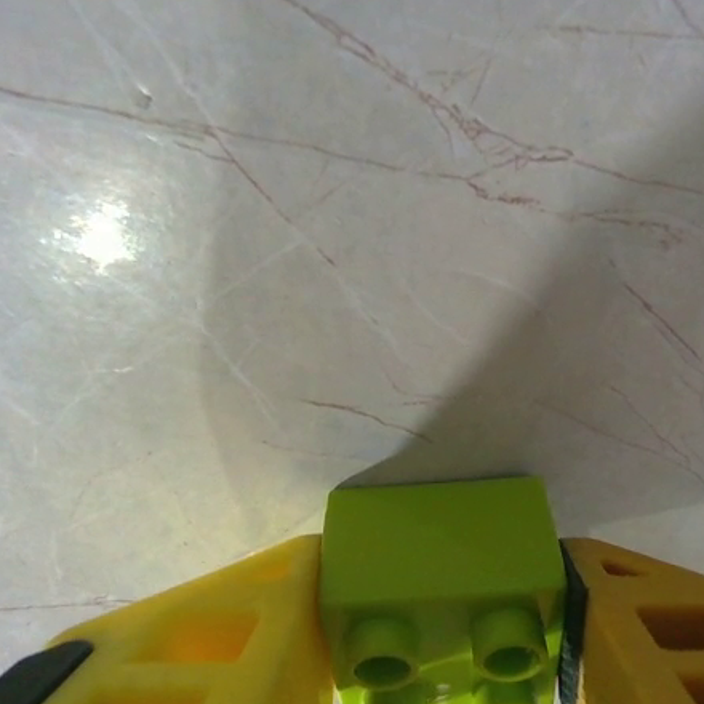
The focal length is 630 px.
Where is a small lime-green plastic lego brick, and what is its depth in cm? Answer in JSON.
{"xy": [442, 578], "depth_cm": 8.0}
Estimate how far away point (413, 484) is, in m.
0.093
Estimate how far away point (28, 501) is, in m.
0.088
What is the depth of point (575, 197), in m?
0.070
